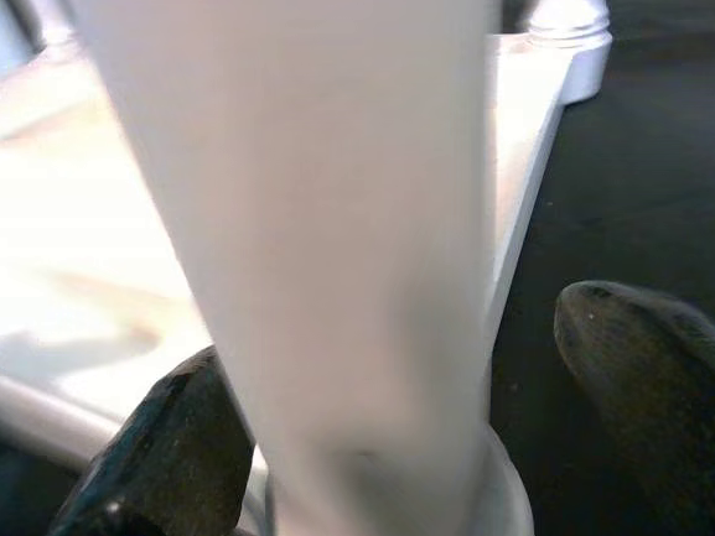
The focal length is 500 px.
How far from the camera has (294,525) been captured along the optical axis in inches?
3.10

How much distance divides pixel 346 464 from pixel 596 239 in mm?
191

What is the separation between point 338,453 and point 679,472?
4.7 centimetres

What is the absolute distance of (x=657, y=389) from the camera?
0.071 metres

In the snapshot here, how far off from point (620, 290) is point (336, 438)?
5.4cm

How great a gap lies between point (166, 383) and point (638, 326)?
7.3 centimetres

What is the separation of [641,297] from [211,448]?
2.82 inches

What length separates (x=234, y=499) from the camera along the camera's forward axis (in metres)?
0.079

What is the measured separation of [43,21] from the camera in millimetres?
458

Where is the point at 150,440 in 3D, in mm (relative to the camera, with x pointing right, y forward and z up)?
(-27, 67, -23)

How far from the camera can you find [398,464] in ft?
0.250

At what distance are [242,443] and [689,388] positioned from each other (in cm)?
6.7

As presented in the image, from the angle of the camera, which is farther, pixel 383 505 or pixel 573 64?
pixel 573 64

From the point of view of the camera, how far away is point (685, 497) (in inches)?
2.56

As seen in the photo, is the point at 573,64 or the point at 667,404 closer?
the point at 667,404

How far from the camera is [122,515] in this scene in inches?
2.31

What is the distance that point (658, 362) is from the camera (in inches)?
2.82

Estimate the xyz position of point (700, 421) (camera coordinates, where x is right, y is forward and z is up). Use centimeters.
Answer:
(4.4, 6.4, -2.0)

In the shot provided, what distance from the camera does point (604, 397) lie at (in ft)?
0.271

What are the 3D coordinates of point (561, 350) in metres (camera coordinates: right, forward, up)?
(0.040, 0.098, -0.016)
